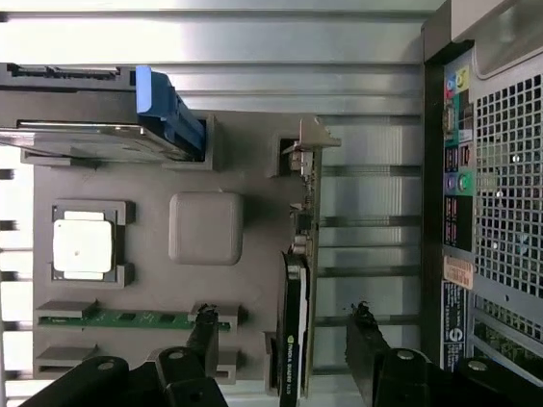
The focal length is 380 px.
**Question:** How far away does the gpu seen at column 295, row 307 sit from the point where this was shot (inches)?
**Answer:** Around 8.5 in.

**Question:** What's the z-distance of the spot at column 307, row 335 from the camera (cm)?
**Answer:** The spot at column 307, row 335 sits about 21.9 cm away.

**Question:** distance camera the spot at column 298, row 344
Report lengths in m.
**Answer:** 0.218 m, roughly.

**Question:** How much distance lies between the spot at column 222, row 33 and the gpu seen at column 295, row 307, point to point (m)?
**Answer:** About 0.211 m apart.

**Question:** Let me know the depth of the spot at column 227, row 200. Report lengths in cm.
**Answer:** Close to 15.0 cm.

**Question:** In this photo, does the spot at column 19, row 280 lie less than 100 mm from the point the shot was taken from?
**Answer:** no

